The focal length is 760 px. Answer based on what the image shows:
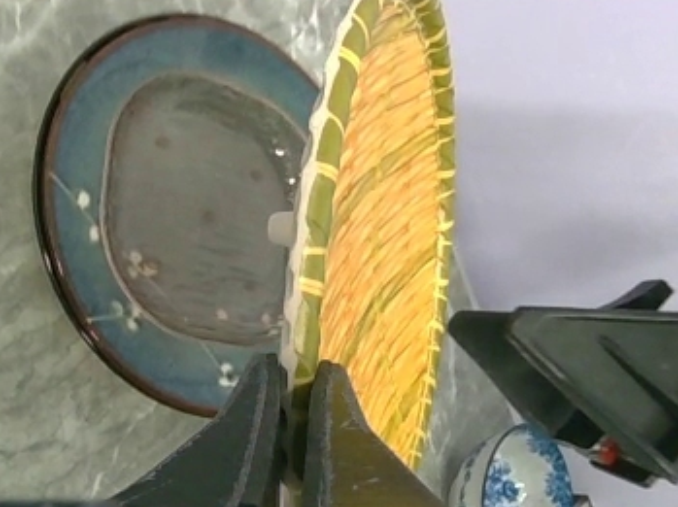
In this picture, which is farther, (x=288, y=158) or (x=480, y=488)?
(x=480, y=488)

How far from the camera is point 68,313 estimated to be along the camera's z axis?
0.35 m

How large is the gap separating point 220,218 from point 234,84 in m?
0.08

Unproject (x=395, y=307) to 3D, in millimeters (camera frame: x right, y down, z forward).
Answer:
(19, 19, 257)

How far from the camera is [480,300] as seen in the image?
0.66 metres

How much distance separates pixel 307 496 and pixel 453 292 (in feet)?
1.80

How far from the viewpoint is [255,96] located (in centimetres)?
44.0

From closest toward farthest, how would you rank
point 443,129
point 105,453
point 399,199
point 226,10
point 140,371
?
point 399,199 → point 443,129 → point 140,371 → point 105,453 → point 226,10

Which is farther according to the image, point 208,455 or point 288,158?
point 288,158

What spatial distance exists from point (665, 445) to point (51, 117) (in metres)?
0.30

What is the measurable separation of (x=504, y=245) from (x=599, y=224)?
0.08 meters

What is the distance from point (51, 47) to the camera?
1.331ft

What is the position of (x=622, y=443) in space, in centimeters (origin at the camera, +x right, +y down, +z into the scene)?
(10.8, 7.3, 28.6)

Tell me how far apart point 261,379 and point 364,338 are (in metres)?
0.10

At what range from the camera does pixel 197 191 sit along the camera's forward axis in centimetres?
41.6

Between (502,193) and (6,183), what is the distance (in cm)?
39.0

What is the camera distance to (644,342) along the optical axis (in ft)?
0.95

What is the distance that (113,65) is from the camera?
1.229 ft

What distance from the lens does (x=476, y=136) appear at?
2.039 ft

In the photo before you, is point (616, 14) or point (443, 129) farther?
point (616, 14)

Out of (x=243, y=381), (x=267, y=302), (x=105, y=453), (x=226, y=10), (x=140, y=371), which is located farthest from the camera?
(x=226, y=10)

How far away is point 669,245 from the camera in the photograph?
1.856 feet

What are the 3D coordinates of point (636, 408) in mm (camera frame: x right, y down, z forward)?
(113, 59, 287)
